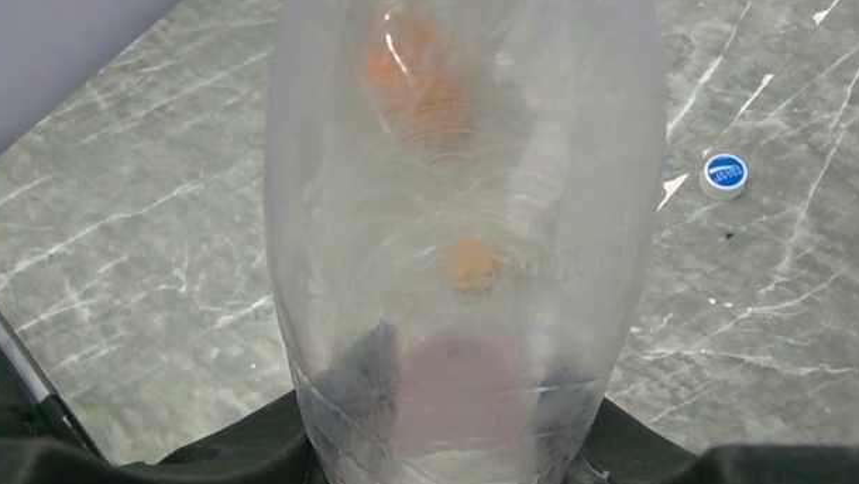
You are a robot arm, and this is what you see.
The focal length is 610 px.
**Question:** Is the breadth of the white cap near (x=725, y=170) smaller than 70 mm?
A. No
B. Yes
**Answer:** B

